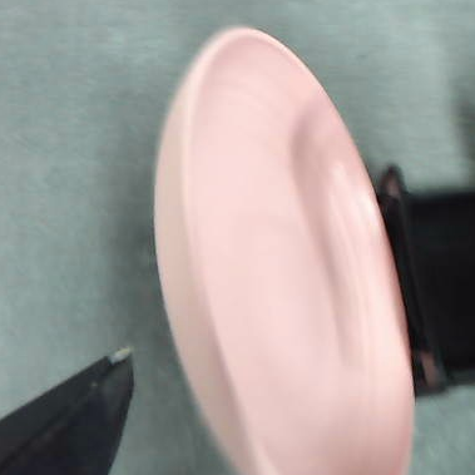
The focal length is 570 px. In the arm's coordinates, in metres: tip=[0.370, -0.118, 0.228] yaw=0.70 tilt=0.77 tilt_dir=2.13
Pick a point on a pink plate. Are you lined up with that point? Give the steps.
Pink plate: pixel (278, 278)
Spot straight below the gripper: (281, 413)
Gap right in the picture ~ -0.002 m
Gap up in the picture ~ 0.059 m
Picture right, in the arm's axes = (cos(yaw), sin(yaw)) = (cos(0.70), sin(0.70)) = (0.765, 0.644)
Picture up, in the arm's axes = (-sin(yaw), cos(yaw)) = (-0.644, 0.765)
Move = gap right * picture right + gap up * picture up = -0.002 * (0.765, 0.644) + 0.059 * (-0.644, 0.765) = (-0.040, 0.044) m
New position = tip + move = (0.370, -0.118) + (-0.040, 0.044) = (0.330, -0.074) m
Distance to move = sqrt((-0.040)**2 + 0.044**2) = 0.059 m
Lined up (within 0.02 m)? 0.059 >= 0.02, so no
